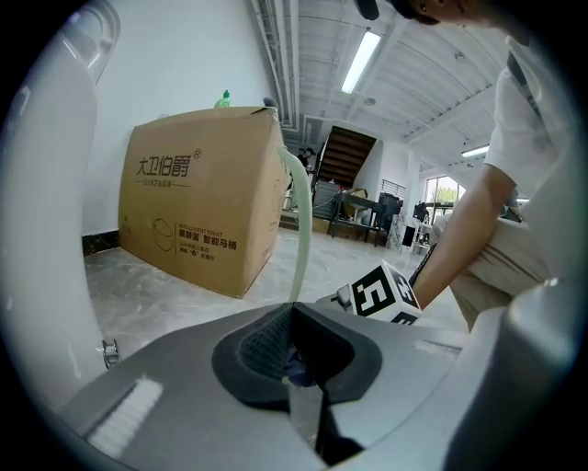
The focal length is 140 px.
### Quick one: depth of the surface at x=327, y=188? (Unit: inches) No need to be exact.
121 in, roughly.

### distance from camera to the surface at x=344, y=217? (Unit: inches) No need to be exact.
Estimated at 121 in.

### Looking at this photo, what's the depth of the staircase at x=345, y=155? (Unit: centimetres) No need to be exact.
Looks like 378 cm.

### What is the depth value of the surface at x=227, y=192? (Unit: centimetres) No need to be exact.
The surface at x=227, y=192 sits about 40 cm away.

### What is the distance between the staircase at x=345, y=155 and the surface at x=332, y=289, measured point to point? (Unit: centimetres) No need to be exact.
That's roughly 435 cm.

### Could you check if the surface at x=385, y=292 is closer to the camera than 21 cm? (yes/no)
Yes.

